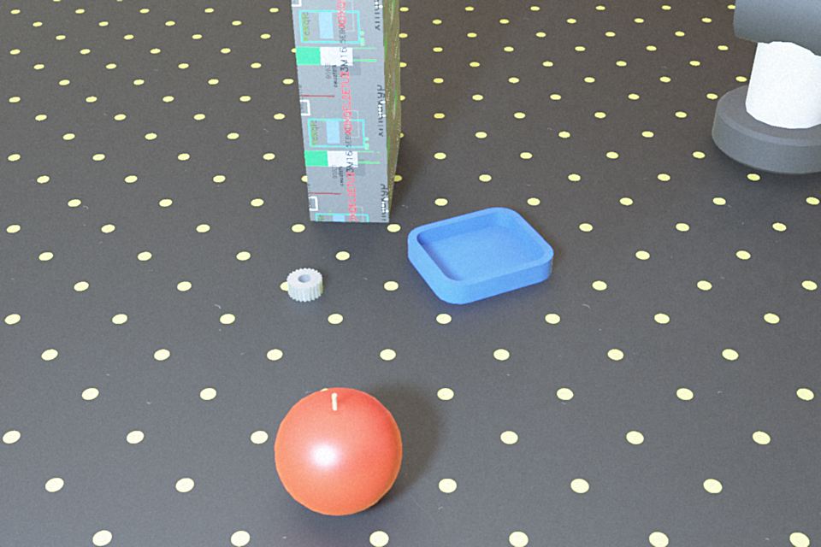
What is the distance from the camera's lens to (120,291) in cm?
74.6

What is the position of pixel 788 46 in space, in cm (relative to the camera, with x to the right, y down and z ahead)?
(31.9, -19.1, 83.0)

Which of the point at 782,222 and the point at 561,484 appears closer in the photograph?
the point at 561,484

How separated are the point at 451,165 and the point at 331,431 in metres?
0.408

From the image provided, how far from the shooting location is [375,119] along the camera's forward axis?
760 mm

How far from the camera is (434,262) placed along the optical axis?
766mm

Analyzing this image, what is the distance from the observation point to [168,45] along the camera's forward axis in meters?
1.113

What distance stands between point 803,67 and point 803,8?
5.6 cm

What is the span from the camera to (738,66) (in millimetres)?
1052

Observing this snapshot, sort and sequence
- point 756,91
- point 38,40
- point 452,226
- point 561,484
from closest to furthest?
point 561,484, point 452,226, point 756,91, point 38,40

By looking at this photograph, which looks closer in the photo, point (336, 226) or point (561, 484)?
point (561, 484)

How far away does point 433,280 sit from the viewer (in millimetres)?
738

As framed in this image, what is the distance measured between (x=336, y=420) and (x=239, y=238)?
0.300 meters

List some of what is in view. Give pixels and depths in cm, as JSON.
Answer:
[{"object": "tray", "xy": [479, 255], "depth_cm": 77.4}]

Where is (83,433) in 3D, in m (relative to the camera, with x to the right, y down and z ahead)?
(-0.208, 0.102, 0.627)

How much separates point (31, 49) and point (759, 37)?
0.775 m

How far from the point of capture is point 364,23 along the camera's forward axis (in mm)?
715

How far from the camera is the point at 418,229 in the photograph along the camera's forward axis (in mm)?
780
